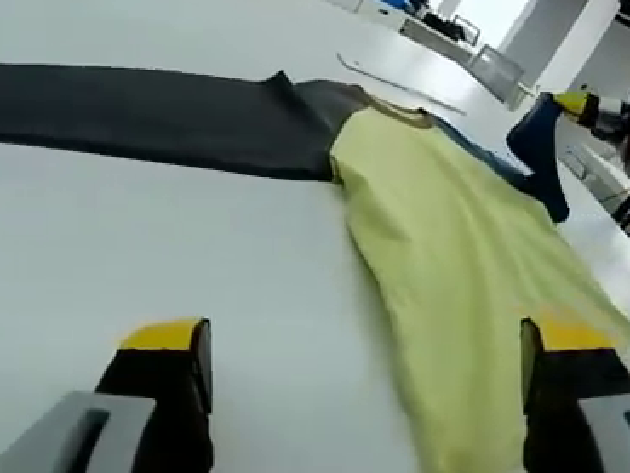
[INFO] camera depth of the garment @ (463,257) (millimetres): 269
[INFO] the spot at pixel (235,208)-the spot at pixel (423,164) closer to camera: spot at pixel (235,208)
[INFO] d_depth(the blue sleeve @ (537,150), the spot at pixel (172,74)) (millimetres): 136
